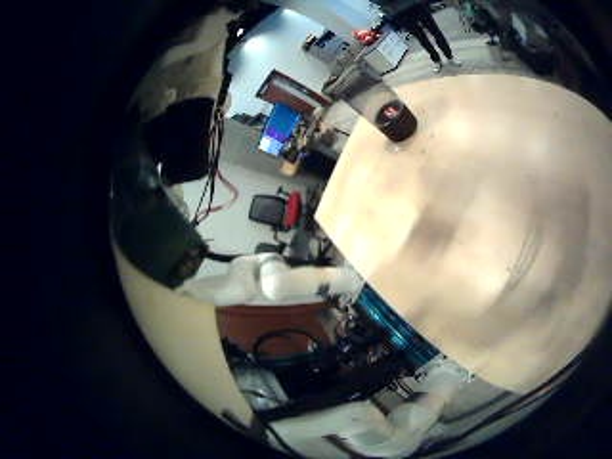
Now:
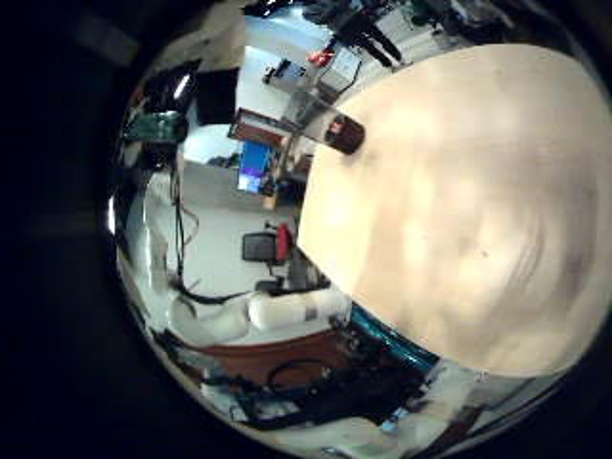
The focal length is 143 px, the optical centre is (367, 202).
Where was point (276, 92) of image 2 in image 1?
[314, 61]
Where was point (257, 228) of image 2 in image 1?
[269, 191]
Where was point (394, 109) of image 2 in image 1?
[452, 113]
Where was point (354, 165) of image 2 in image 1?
[399, 155]
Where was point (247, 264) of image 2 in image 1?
[253, 225]
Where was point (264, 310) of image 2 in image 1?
[281, 281]
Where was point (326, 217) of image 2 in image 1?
[355, 197]
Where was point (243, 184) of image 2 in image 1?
[265, 145]
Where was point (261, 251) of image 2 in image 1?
[269, 214]
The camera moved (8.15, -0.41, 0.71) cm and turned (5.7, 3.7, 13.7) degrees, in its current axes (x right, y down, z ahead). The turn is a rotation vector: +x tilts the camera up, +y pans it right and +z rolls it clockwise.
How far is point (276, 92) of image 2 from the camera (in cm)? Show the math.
Same point in image 1: (314, 61)
Lens distortion: too large to triangulate
Estimated depth ≈ 323.0 cm
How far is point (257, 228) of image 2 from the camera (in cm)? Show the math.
Same point in image 1: (269, 191)
Lens distortion: too large to triangulate
Estimated depth ≈ 205.8 cm
